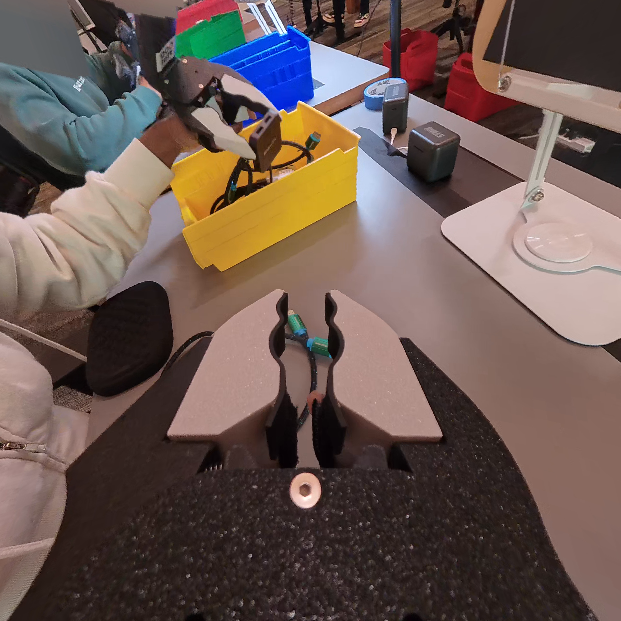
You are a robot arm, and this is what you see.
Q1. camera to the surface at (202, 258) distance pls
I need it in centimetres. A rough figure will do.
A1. 40 centimetres

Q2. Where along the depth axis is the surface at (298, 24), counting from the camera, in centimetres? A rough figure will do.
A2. 373 centimetres

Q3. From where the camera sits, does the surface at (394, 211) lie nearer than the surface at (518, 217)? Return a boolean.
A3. false

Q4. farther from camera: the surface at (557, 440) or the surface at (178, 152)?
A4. the surface at (178, 152)

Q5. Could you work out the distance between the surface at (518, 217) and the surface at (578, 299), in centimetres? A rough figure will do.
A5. 14 centimetres

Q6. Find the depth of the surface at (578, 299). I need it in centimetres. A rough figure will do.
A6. 27 centimetres

